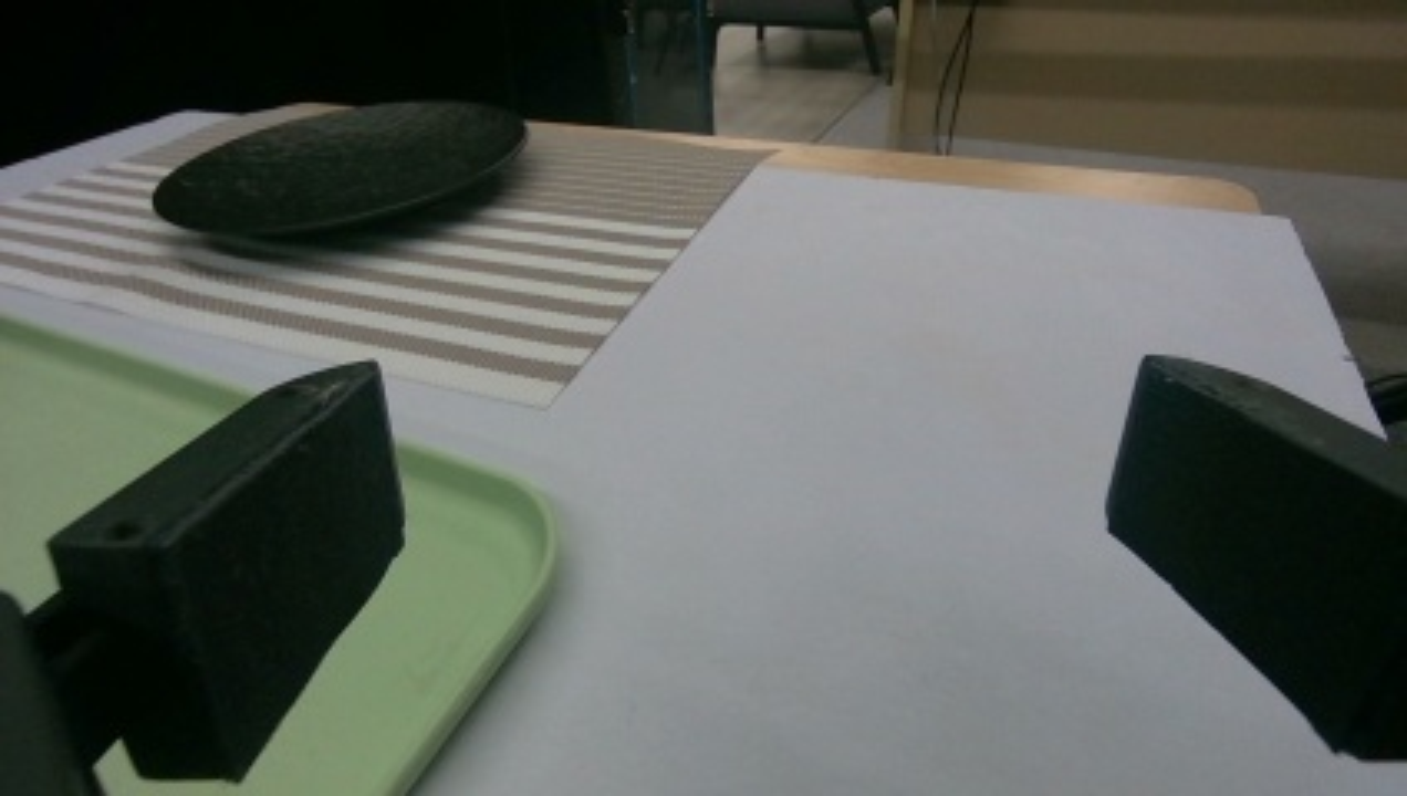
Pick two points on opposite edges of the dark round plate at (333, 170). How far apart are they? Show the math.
Real size ≈ 20.5 cm
Edge pixels: (153, 205), (524, 131)
Size in the image = √((524 − 153)² + (205 − 131)²) = 378 px
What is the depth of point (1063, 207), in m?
0.368
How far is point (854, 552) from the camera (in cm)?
20.2
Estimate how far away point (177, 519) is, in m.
0.057
